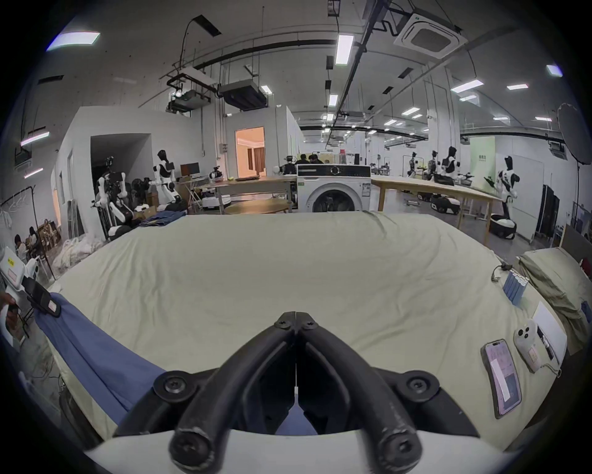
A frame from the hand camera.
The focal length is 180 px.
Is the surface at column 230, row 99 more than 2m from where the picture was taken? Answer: Yes.
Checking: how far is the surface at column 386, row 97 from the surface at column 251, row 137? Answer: 6.45m.
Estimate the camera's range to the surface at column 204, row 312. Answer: 0.31m.
